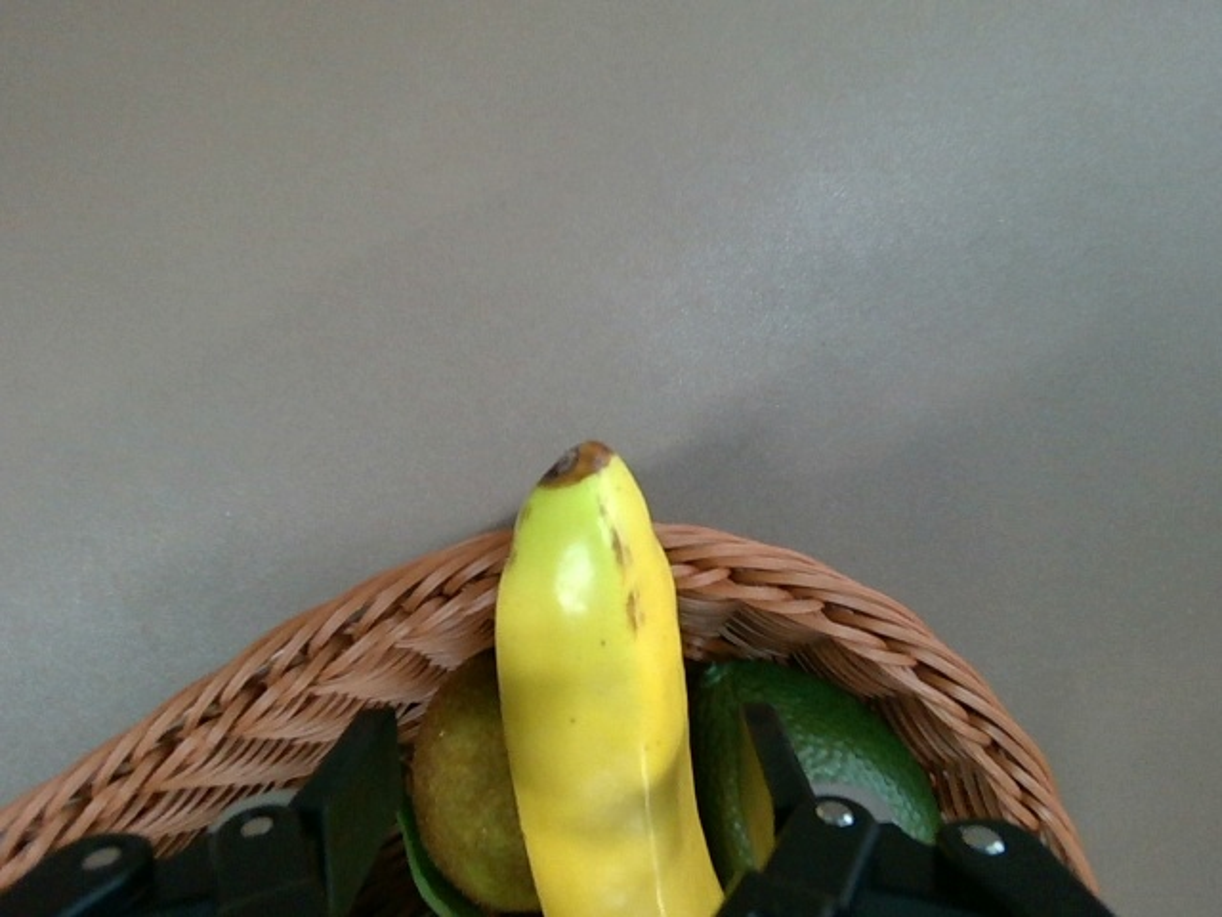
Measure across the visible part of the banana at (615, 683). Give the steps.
Physical size ≈ 3.7 cm
Edge pixels: (501, 701), (684, 673)
Size in the image = √((684 − 501)² + (701 − 673)²) = 185 px
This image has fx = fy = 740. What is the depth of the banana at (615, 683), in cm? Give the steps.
Depth = focal length × physical size / size in the image = 740 × 3.7 / 185 = 14.8 cm
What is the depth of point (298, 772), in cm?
19.7
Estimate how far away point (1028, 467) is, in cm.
25.0
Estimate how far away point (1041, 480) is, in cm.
25.0
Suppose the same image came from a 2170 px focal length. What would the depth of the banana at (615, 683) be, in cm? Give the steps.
Depth = focal length × physical size / size in the image = 2170 × 3.7 / 185 = 43.4 cm
